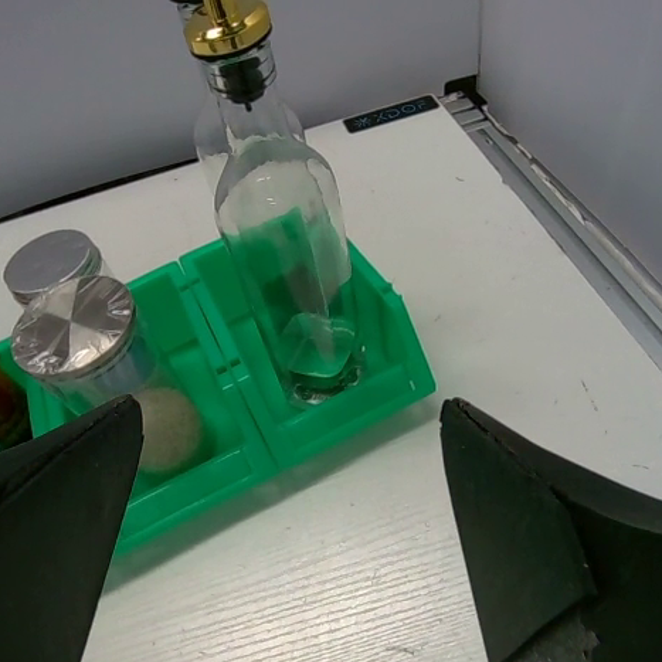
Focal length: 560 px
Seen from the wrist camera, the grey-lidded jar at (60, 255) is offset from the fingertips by 151 mm to the left.
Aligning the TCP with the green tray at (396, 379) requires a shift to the right.
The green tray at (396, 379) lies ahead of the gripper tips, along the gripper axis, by 138 mm.
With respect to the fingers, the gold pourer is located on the left.
